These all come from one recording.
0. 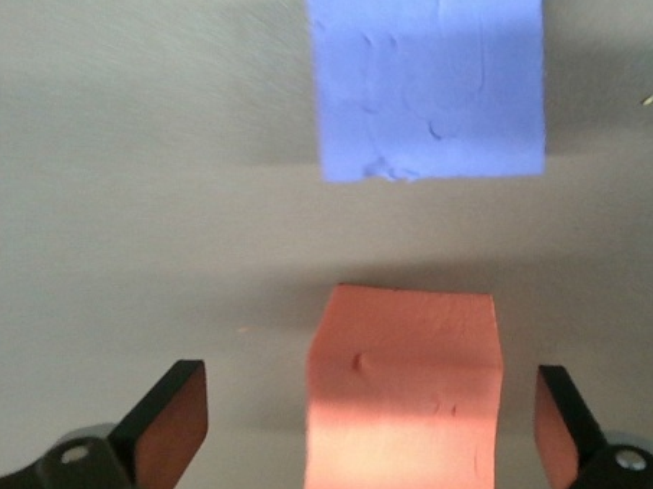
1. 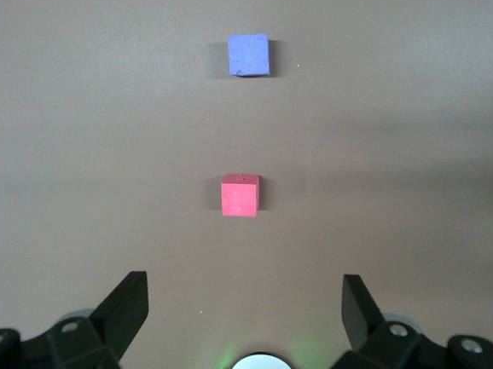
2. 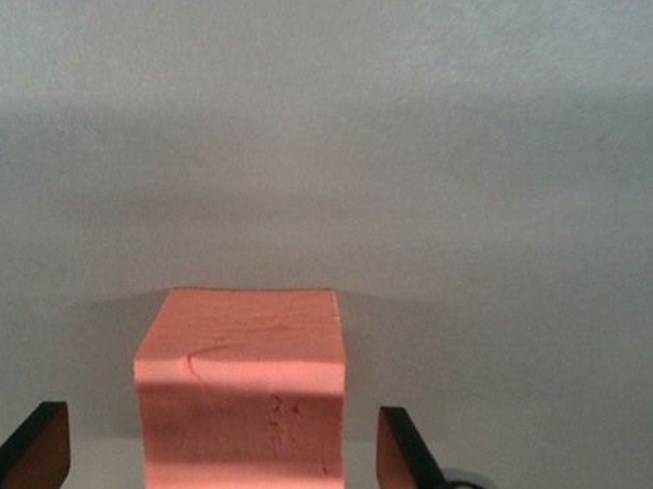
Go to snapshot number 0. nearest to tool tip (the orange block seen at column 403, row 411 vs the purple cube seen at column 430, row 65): the orange block
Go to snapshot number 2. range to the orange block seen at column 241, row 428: 0.15 metres
